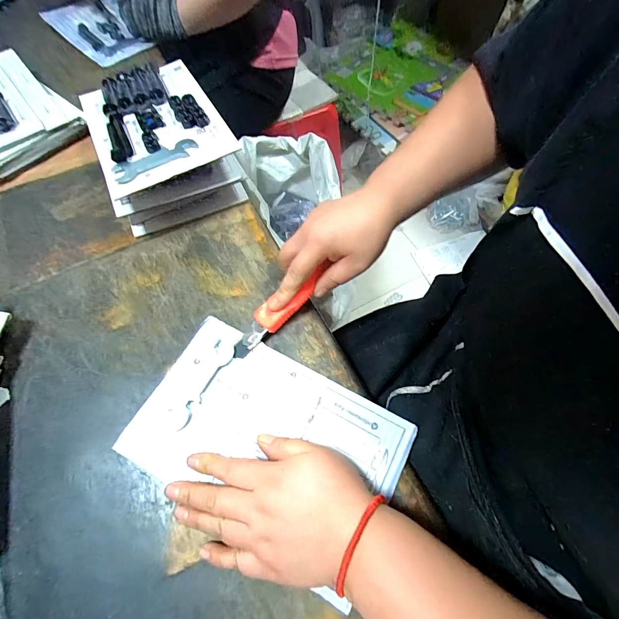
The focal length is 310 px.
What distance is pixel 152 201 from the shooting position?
362 millimetres

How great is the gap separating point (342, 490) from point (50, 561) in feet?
0.811

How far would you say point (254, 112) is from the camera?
0.776m

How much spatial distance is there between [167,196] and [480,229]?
1.299 meters

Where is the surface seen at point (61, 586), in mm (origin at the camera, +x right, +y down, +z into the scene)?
(-196, 219, 247)

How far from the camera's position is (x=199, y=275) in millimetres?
371

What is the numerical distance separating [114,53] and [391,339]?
2.325 ft

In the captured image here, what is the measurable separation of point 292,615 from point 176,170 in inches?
16.50

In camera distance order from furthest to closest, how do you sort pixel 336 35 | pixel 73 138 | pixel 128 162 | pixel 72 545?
pixel 336 35, pixel 73 138, pixel 128 162, pixel 72 545

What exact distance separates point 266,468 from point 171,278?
23.9 centimetres

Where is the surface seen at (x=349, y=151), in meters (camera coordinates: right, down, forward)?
(0.182, -0.712, 1.406)

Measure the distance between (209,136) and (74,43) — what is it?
511mm

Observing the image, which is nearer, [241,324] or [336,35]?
[241,324]

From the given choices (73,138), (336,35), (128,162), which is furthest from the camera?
(336,35)

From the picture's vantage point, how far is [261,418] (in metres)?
0.298

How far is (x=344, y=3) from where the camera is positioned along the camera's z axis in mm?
1614

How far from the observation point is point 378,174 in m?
0.300

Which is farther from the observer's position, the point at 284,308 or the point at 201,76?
the point at 201,76

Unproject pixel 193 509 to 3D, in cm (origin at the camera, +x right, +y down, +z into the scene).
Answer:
(-9.5, 16.3, 25.5)

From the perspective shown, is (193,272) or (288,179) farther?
(288,179)

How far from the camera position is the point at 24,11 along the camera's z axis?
653 millimetres

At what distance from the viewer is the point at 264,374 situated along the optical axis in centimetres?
31.4

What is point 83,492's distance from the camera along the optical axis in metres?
0.277
